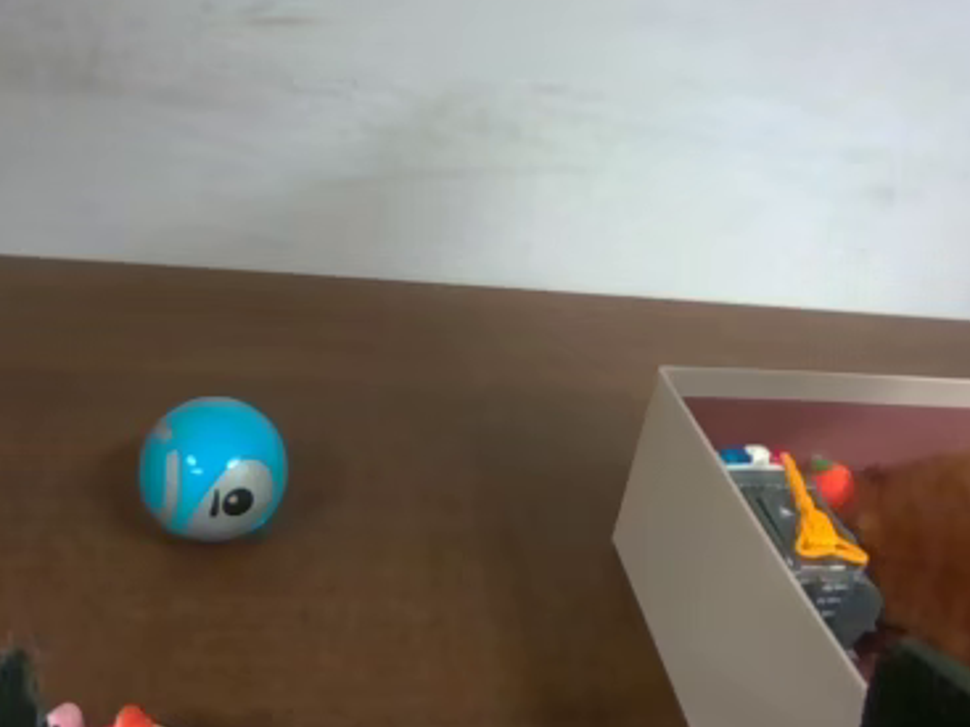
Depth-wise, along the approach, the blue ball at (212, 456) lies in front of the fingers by 21.6 centimetres.
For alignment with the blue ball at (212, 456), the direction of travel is left.
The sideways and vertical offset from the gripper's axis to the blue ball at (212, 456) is 9.8 centimetres left and 9.7 centimetres down.
